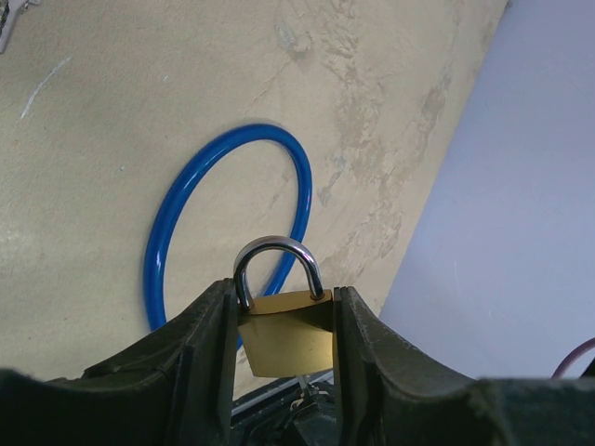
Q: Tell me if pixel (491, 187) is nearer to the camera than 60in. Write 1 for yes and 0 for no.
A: 1
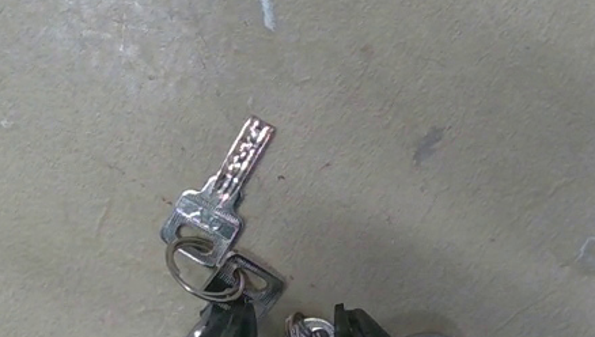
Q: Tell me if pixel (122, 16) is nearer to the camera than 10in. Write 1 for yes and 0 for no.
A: 1
